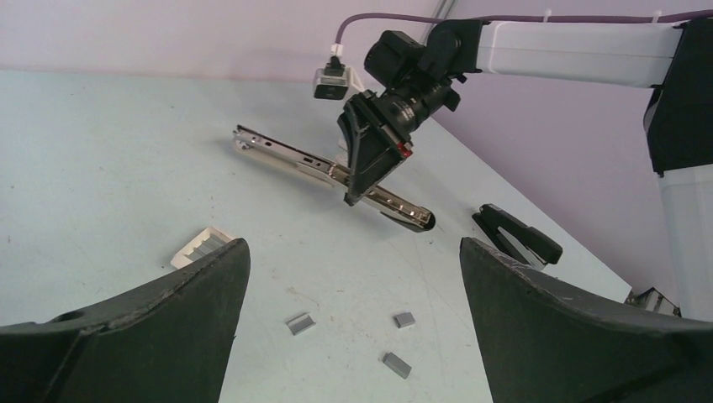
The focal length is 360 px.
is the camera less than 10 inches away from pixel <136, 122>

No.

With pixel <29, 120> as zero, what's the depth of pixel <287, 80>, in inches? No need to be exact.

About 13 inches.

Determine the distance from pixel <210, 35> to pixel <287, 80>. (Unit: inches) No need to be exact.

About 7 inches.

